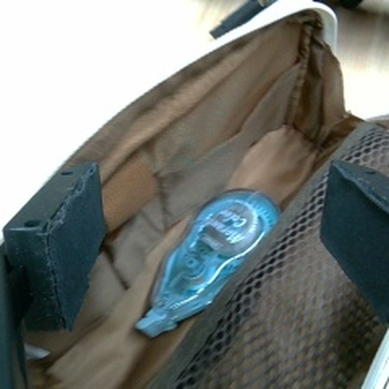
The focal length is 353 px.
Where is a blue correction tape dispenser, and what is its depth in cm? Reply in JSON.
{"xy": [211, 250], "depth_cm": 18.4}
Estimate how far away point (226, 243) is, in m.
0.185
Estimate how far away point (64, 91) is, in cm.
24.8
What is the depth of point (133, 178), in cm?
12.3
